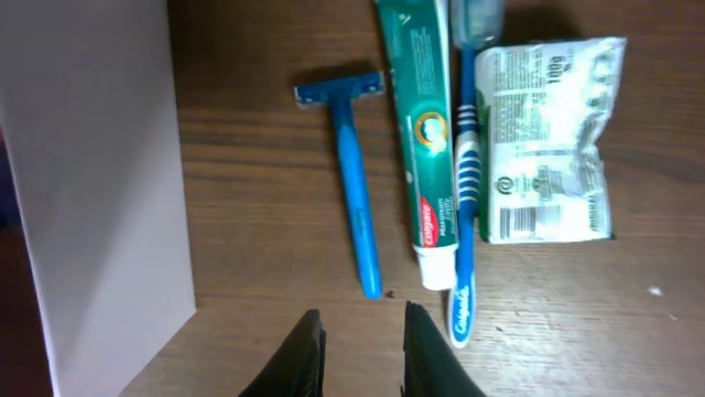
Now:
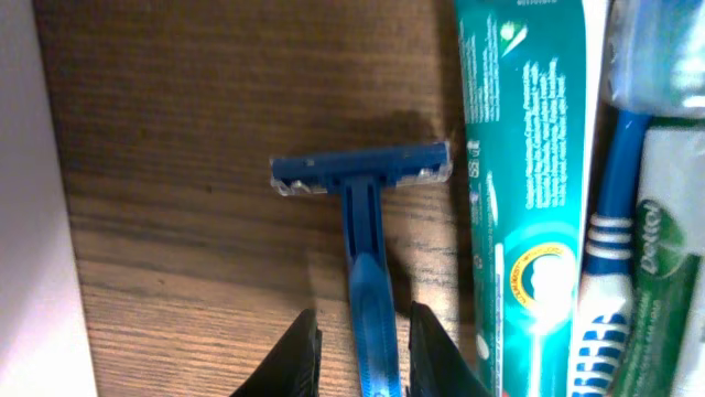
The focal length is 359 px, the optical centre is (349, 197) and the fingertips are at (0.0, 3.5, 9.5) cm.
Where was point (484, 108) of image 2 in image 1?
[395, 52]
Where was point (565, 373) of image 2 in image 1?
[450, 181]
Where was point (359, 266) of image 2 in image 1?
[343, 131]
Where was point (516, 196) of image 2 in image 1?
[413, 91]
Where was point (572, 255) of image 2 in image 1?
[443, 117]
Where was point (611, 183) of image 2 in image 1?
[463, 89]
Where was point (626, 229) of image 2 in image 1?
[471, 109]
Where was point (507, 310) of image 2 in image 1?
[415, 149]
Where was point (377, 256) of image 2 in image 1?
[351, 127]
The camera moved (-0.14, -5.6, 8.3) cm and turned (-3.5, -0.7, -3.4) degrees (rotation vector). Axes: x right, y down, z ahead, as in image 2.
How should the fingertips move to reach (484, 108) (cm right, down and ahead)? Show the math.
Same point in image 1: (395, 52)
Lens distortion: small
Without the rotation = (395, 52) rotated by (3.5, 0.7, 3.4) degrees = (410, 29)
Disparity in y = 29 − 108 = -79 px
Pixels from centre = 29 − 197 = -168 px
Depth = (focal length × move down − pixels from centre × move ahead) / disparity = (359 × (-5.6) − (-168) × 8.3) / (-79) = (-2010.4 − (-1394.4)) / (-79) = -616 / (-79) = 7.8 cm
Right of the camera = (x − centre x) × depth / focal length = (484 − 349) × 7.8 / 359 = 2.9 cm
Down from the camera = (y − centre y) × depth / focal length = (108 − 197) × 7.8 / 359 = -1.9 cm
Offset = (right, down, depth) − fingertips = (2.9, -1.9, 7.8) − (0.0, 3.5, 9.5) = (2.9, -5.4, -1.7) cm
Between the fingers? no
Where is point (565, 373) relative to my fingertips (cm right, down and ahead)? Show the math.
Same point in image 1: (450, 181)
Lens distortion: small
Without the rotation = (450, 181) rotated by (3.5, 0.7, 3.4) degrees = (457, 165)
Disparity in y = 165 − 373 = -208 px
Pixels from centre = 165 − 197 = -32 px
Depth = (focal length × move down − pixels from centre × move ahead) / disparity = (359 × (-5.6) − (-32) × 8.3) / (-208) = (-2010.4 − (-265.6)) / (-208) = -1744.8 / (-208) = 8.4 cm
Right of the camera = (x − centre x) × depth / focal length = (565 − 349) × 8.4 / 359 = 5.1 cm
Down from the camera = (y − centre y) × depth / focal length = (373 − 197) × 8.4 / 359 = 4.1 cm
Offset = (right, down, depth) − fingertips = (5.1, 4.1, 8.4) − (0.0, 3.5, 9.5) = (5.1, 0.6, -1.1) cm
Between the fingers? no
